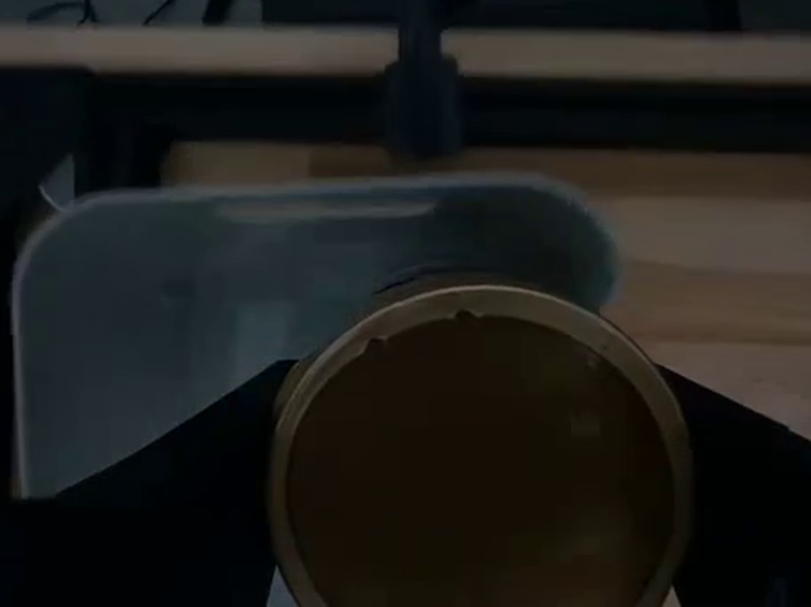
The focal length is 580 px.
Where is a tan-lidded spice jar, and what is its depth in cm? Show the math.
Pixel: (480, 450)
Opposite edges: (273, 443), (688, 443)
Size in the image = 688 - 273 = 415 px
Physical size ~ 5.7 cm
Depth = focal length * physical size / size in the image = 580 * 5.7 / 415 = 8.0 cm
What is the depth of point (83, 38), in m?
0.202
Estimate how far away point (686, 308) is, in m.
0.209
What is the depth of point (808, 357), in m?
0.207
